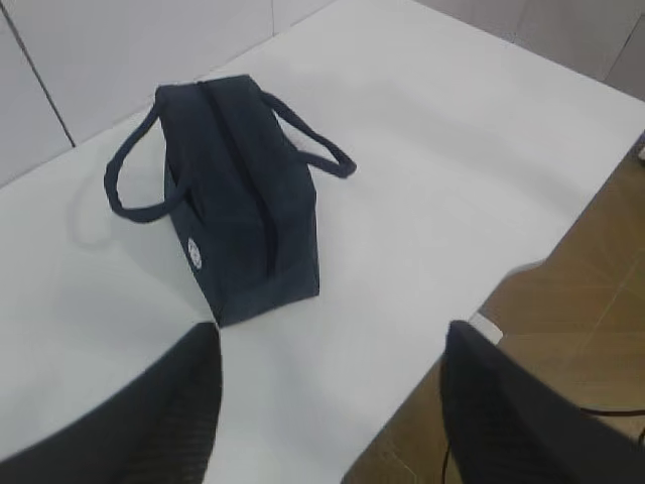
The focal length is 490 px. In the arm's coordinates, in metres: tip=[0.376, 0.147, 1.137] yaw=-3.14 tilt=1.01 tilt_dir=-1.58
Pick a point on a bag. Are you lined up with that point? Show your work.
Bag: at (240, 192)
Going straight down, the gripper lands: below the picture
Error right in the picture ≈ -0.077 m
Error up in the picture ≈ 0.253 m
Picture right, in the arm's axes = (cos(yaw), sin(yaw)) = (cos(-3.14), sin(-3.14)) = (-1.000, -0.002)
Picture up, in the arm's axes = (-sin(yaw), cos(yaw)) = (0.002, -1.000)
Move = error right * picture right + error up * picture up = -0.077 * (-1.000, -0.002) + 0.253 * (0.002, -1.000) = (0.078, -0.253) m
New position = tip + move = (0.376, 0.147) + (0.078, -0.253) = (0.454, -0.106) m
Distance to move = sqrt(0.078^2 + (-0.253)^2) = 0.265 m
Lined up (within 0.02 m)? 0.265 >= 0.02, so no
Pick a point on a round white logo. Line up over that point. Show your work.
Round white logo: at (196, 257)
Going straight down, the gripper lands: below the picture
Error right in the picture ≈ -0.135 m
Error up in the picture ≈ 0.250 m
Picture right, in the arm's axes = (cos(yaw), sin(yaw)) = (cos(-3.14), sin(-3.14)) = (-1.000, -0.002)
Picture up, in the arm's axes = (-sin(yaw), cos(yaw)) = (0.002, -1.000)
Move = error right * picture right + error up * picture up = -0.135 * (-1.000, -0.002) + 0.250 * (0.002, -1.000) = (0.136, -0.250) m
New position = tip + move = (0.376, 0.147) + (0.136, -0.250) = (0.512, -0.103) m
Distance to move = sqrt(0.136^2 + (-0.250)^2) = 0.285 m
Lined up to begin with (within 0.02 m)? 0.285 >= 0.02, so no
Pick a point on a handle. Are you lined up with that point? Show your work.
Handle: at (344, 168)
Going straight down, the gripper lands: below the picture
Error right in the picture ≈ 0.022 m
Error up in the picture ≈ 0.315 m
Picture right, in the arm's axes = (cos(yaw), sin(yaw)) = (cos(-3.14), sin(-3.14)) = (-1.000, -0.002)
Picture up, in the arm's axes = (-sin(yaw), cos(yaw)) = (0.002, -1.000)
Move = error right * picture right + error up * picture up = 0.022 * (-1.000, -0.002) + 0.315 * (0.002, -1.000) = (-0.021, -0.315) m
New position = tip + move = (0.376, 0.147) + (-0.021, -0.315) = (0.355, -0.168) m
Distance to move = sqrt((-0.021)^2 + (-0.315)^2) = 0.316 m
Lined up (within 0.02 m)? 0.316 >= 0.02, so no
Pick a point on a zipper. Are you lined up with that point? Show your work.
Zipper: at (269, 226)
Going straight down, the gripper lands: below the picture
Error right in the picture ≈ -0.049 m
Error up in the picture ≈ 0.227 m
Picture right, in the arm's axes = (cos(yaw), sin(yaw)) = (cos(-3.14), sin(-3.14)) = (-1.000, -0.002)
Picture up, in the arm's axes = (-sin(yaw), cos(yaw)) = (0.002, -1.000)
Move = error right * picture right + error up * picture up = -0.049 * (-1.000, -0.002) + 0.227 * (0.002, -1.000) = (0.049, -0.227) m
New position = tip + move = (0.376, 0.147) + (0.049, -0.227) = (0.425, -0.080) m
Distance to move = sqrt(0.049^2 + (-0.227)^2) = 0.232 m
Lined up (within 0.02 m)? 0.232 >= 0.02, so no
